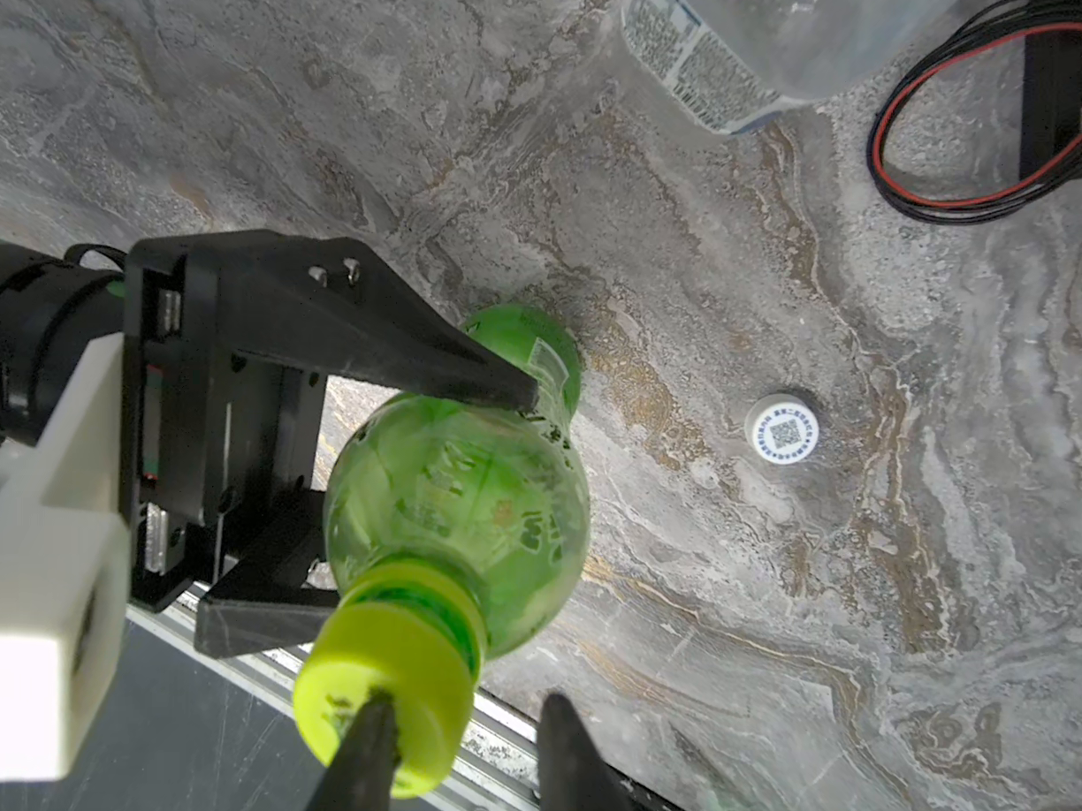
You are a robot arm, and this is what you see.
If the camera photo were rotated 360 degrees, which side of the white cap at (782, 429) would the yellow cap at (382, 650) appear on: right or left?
left
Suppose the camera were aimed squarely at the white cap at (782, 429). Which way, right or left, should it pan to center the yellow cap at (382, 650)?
left
